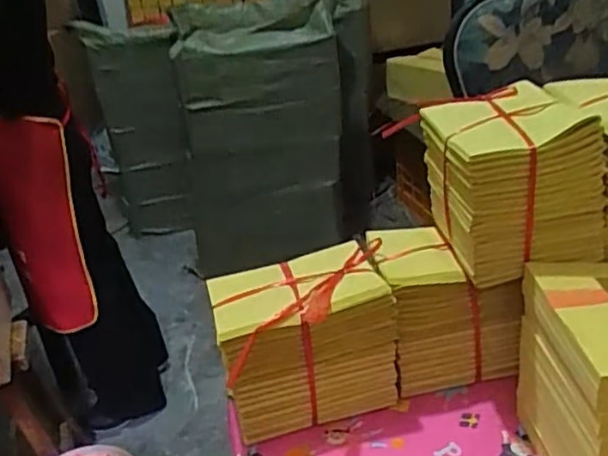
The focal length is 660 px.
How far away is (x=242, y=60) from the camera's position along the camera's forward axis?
2.19 m

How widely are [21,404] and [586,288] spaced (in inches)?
47.21

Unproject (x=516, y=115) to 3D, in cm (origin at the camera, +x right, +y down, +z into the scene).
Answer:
(19.6, -10.3, 61.5)

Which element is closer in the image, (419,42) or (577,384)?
(577,384)

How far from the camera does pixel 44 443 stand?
1.42 meters

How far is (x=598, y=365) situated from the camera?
0.45 metres

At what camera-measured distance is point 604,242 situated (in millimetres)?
587

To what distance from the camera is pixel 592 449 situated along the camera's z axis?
1.516 ft

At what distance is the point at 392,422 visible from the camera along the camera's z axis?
63.9cm

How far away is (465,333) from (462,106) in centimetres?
22.5

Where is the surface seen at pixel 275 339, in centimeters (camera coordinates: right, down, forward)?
(-2.6, 10.1, 59.4)

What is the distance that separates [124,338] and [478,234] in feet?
5.06

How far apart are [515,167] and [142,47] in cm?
228.0

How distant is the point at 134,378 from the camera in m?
1.92

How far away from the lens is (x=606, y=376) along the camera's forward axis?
0.44m

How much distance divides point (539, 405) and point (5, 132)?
1254 mm

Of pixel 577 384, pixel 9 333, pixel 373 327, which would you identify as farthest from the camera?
pixel 9 333

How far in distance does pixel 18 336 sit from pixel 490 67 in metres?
1.10

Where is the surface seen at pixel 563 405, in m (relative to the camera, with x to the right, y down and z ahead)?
(0.207, 0.142, 0.517)

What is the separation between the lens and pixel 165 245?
2.86m

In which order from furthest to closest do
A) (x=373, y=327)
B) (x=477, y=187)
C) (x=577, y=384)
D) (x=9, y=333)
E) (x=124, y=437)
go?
1. (x=124, y=437)
2. (x=9, y=333)
3. (x=373, y=327)
4. (x=477, y=187)
5. (x=577, y=384)

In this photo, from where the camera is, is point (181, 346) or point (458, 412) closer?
point (458, 412)

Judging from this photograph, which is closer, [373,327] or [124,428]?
[373,327]
